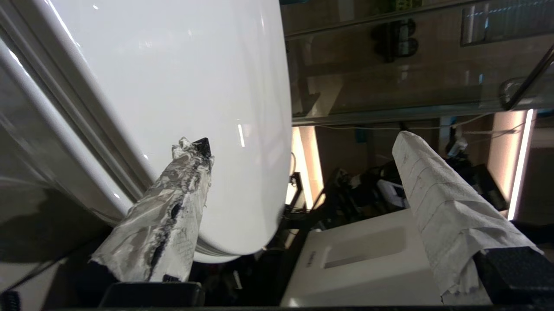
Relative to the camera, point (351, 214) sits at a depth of 0.702 m.
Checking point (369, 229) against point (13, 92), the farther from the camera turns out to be point (369, 229).
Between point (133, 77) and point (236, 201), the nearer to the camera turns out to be point (133, 77).
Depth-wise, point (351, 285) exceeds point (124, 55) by 0.206 m.
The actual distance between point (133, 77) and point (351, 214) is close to 0.618 m.
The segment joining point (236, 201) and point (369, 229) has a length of 0.260 m.
